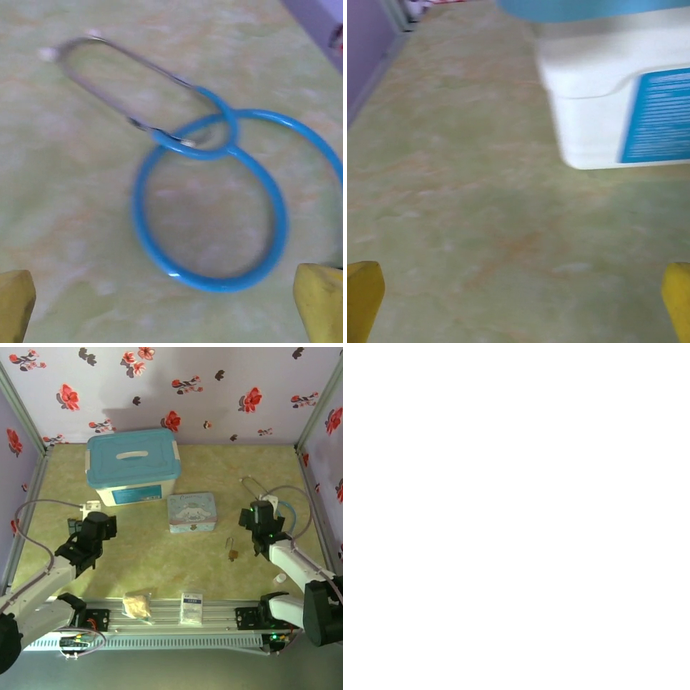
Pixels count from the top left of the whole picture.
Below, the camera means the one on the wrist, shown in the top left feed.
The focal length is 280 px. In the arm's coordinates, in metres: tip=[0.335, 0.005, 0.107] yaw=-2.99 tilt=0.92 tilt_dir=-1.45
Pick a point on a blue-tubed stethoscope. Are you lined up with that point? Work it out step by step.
Blue-tubed stethoscope: at (280, 214)
Where the gripper would land if lowered vertically: (158, 299)
Error right in the image: about 0.086 m
Error up in the image: about 0.053 m
Image right, in the arm's axes = (cos(yaw), sin(yaw)) = (cos(-2.99), sin(-2.99)) = (-0.989, -0.151)
Image up, in the arm's axes = (-sin(yaw), cos(yaw)) = (0.151, -0.989)
Move = error right * image right + error up * image up = 0.086 * (-0.989, -0.151) + 0.053 * (0.151, -0.989) = (-0.077, -0.065) m
New position = tip + move = (0.335, 0.005) + (-0.077, -0.065) = (0.258, -0.060) m
Distance to move = sqrt((-0.077)^2 + (-0.065)^2) = 0.101 m
Lined up (within 0.02 m)? 0.101 >= 0.02, so no
